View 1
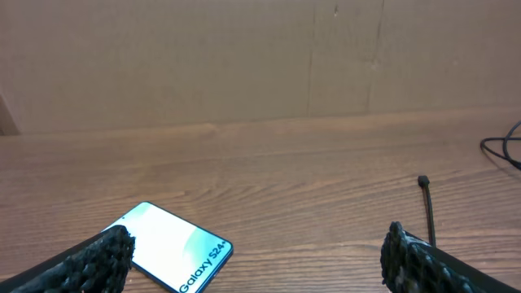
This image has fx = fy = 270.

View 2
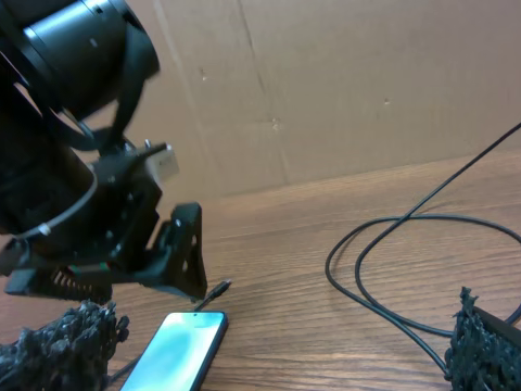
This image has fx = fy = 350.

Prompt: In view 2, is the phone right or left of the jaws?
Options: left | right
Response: left

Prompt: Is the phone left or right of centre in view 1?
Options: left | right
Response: left

